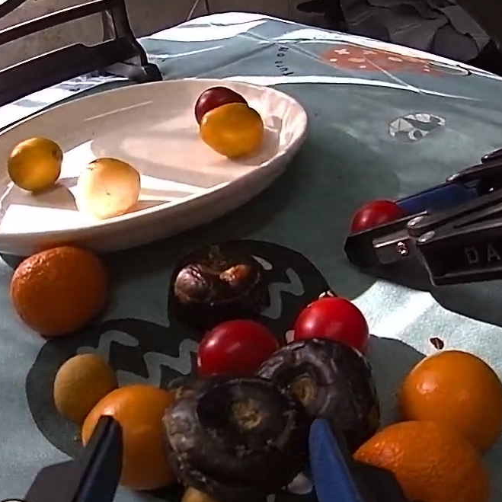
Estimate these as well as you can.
Hey, can you tell me if the yellow speckled fruit @ (233, 129) is wider than 17 mm? Reply YES or NO. YES
Does the white plate @ (144, 126) have to move farther from or closer to the camera to get to the orange @ (436, 466)? closer
Can you tell me if the white plate @ (144, 126) is right or left of the yellow speckled fruit @ (233, 129) in this shot? left
which direction does the orange @ (436, 466) have to move sideways to be centered in the pic? left
To get to the orange @ (436, 466), what vertical direction in the photo does the yellow speckled fruit @ (233, 129) need to move in? down
Which is true of the yellow speckled fruit @ (233, 129) compared with the orange @ (436, 466): it is farther from the camera, or it is closer to the camera? farther
